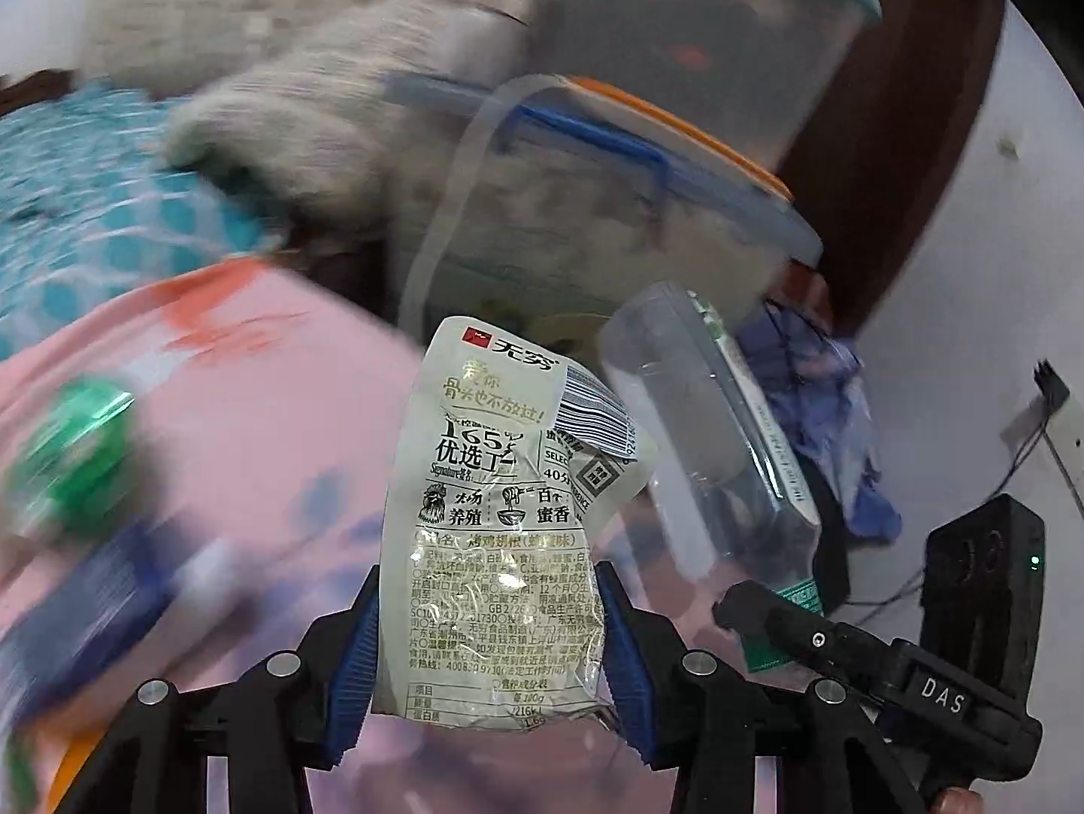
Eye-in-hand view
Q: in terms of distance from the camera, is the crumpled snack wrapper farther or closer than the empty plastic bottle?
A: Closer.
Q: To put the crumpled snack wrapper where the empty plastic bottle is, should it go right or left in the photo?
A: Right.
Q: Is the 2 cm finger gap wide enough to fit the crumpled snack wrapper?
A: No.
